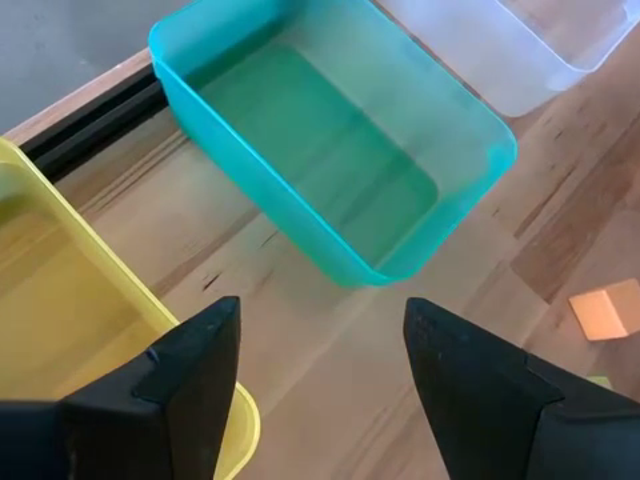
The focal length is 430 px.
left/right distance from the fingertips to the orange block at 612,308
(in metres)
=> 0.190 m right
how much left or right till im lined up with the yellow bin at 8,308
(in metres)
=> 0.162 m left
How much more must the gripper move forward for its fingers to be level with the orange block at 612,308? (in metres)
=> 0.141 m
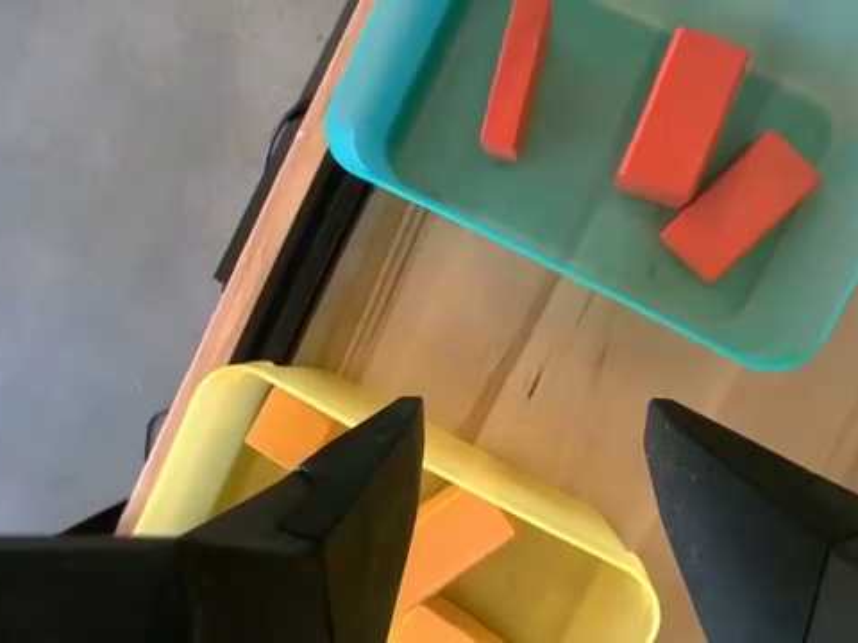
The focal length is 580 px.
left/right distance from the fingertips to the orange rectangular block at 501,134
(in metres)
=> 0.007 m left
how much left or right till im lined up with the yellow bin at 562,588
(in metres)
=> 0.022 m right
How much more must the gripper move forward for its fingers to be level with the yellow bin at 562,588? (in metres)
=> 0.113 m
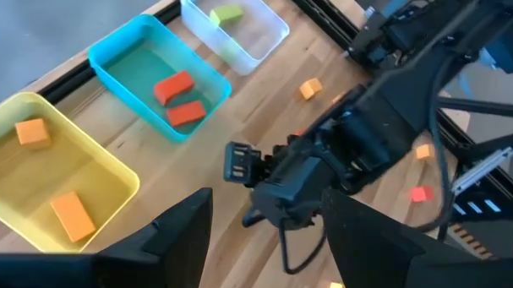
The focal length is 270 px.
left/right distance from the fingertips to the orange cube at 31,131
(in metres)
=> 0.290 m left
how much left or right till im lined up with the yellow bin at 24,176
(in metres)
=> 0.306 m left
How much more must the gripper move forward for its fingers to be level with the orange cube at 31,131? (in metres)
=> 0.242 m
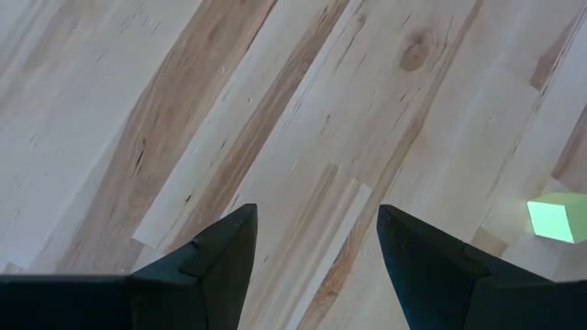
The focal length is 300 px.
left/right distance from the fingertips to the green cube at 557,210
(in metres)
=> 0.188 m right
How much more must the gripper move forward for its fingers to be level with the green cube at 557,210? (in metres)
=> 0.103 m
